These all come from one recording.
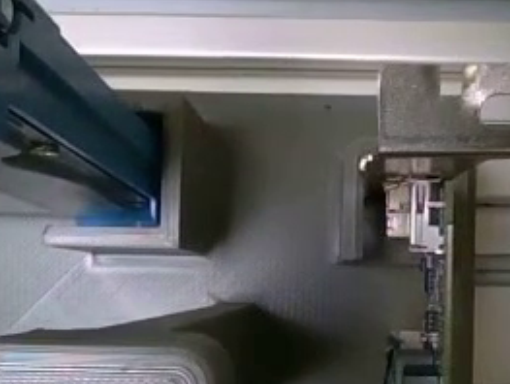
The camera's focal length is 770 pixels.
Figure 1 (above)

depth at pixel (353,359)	21.7 cm
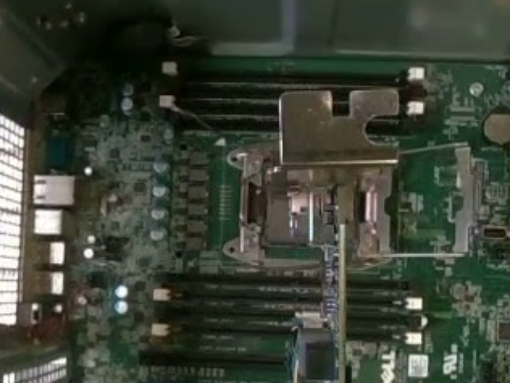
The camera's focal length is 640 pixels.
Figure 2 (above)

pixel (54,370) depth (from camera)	35.8 cm
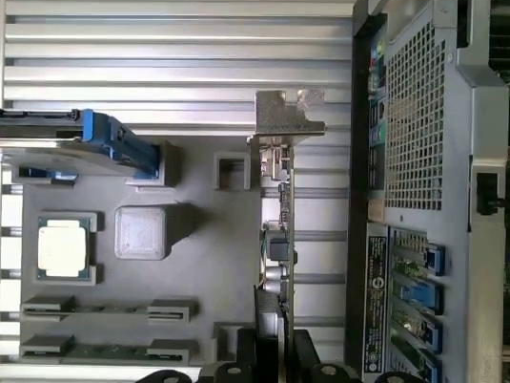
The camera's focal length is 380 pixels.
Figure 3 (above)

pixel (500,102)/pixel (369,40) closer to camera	pixel (500,102)
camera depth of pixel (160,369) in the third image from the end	8.2 cm
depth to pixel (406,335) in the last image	29.3 cm
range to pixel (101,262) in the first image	22.7 cm
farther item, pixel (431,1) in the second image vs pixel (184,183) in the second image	pixel (184,183) in the second image
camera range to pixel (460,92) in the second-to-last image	39.8 cm
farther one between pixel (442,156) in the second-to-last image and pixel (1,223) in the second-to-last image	pixel (442,156) in the second-to-last image
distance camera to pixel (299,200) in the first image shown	22.5 cm
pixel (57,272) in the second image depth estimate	37.9 cm
